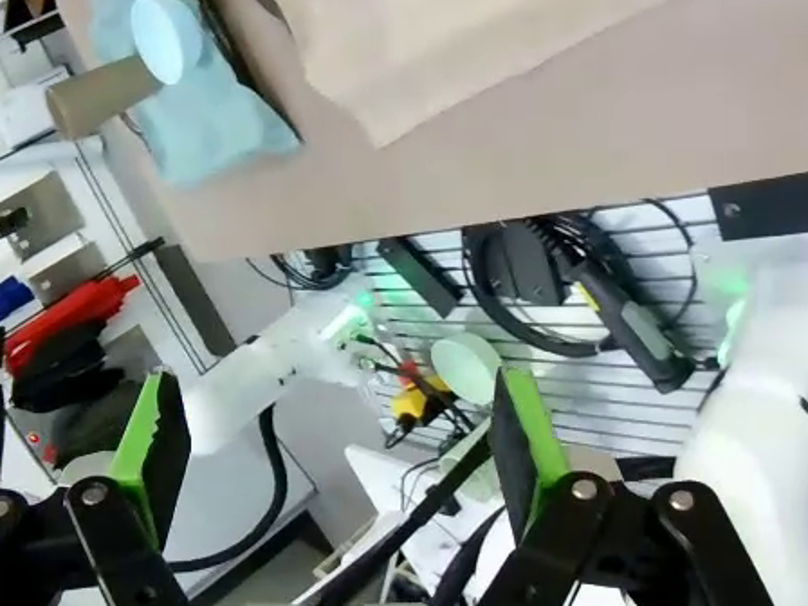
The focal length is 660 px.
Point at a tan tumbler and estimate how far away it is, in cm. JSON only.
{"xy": [87, 100], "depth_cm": 87.0}
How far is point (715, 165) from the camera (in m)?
0.374
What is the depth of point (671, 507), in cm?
9.3
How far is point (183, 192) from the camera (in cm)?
109.0
